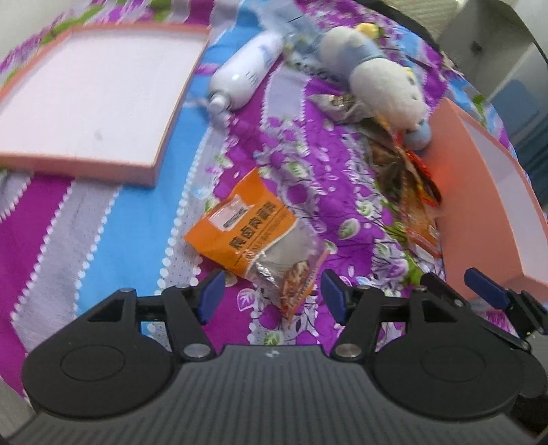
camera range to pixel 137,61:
31.1 centimetres
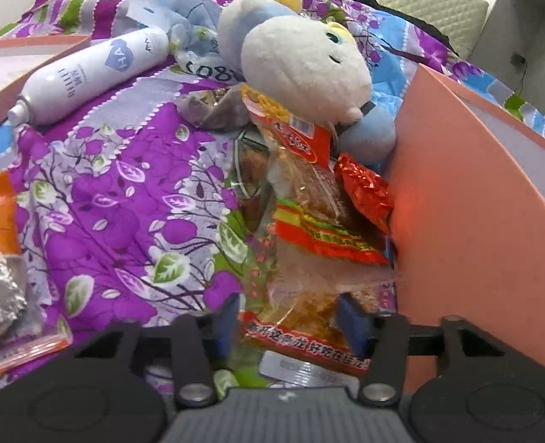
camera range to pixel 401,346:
7.2 centimetres
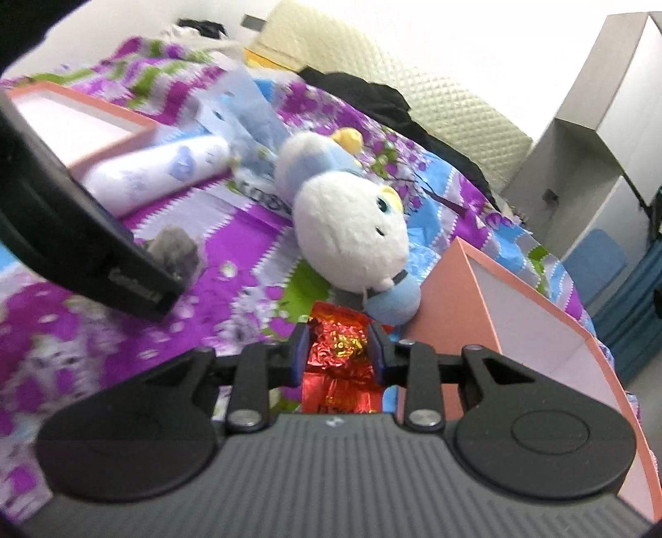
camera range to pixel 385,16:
144.1 centimetres
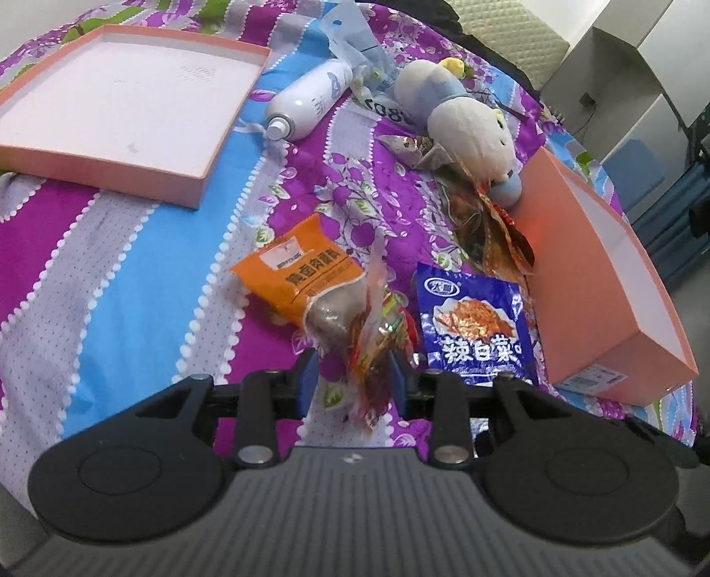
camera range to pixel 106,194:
20.4 centimetres
